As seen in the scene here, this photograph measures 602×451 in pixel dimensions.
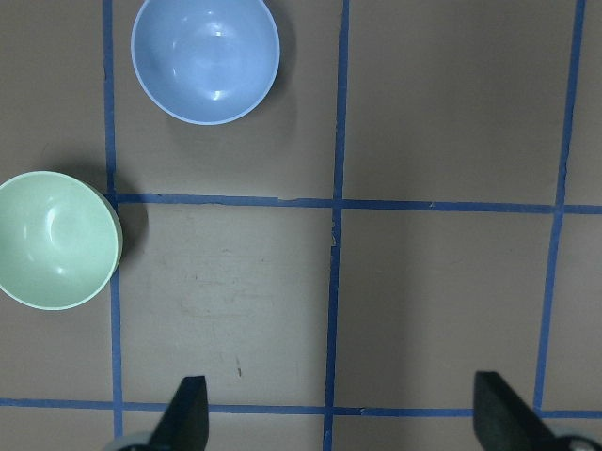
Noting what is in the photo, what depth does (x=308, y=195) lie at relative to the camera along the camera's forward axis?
468 mm

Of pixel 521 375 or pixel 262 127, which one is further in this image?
pixel 521 375

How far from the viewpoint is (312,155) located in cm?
46.2

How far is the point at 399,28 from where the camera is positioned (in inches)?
17.57

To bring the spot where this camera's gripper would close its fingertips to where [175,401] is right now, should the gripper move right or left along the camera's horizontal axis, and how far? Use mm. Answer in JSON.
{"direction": "left", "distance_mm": 50}

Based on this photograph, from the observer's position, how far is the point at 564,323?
1.601 ft

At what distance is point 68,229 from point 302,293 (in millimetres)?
259

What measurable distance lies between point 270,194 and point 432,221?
0.581 ft

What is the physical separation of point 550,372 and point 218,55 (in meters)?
0.503

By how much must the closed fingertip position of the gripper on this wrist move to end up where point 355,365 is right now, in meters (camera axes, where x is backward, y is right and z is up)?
(-0.333, 0.046, -0.099)

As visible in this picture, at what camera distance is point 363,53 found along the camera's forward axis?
1.474 ft

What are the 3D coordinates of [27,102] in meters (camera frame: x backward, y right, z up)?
(-0.454, -0.288, 0.130)

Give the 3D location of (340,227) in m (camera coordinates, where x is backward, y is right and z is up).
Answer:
(-0.473, 0.040, -0.001)

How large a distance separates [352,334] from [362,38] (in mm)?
318

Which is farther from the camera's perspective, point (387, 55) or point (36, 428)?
point (36, 428)

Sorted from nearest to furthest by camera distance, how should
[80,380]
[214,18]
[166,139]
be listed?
[214,18], [166,139], [80,380]

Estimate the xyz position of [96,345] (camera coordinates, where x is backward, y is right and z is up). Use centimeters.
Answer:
(-48.9, -23.2, -13.3)

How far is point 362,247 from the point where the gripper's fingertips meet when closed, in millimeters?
321

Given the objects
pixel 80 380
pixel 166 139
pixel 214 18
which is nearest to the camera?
pixel 214 18

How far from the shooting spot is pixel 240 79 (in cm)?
44.0

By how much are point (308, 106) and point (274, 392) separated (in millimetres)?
319

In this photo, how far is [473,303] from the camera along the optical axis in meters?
0.484

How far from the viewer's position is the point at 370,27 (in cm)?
44.6

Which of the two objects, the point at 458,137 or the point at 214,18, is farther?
the point at 458,137

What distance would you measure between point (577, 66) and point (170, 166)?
1.435 ft

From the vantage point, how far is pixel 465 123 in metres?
0.459

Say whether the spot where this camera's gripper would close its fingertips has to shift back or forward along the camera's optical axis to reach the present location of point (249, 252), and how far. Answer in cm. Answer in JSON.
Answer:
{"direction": "forward", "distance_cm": 31.5}
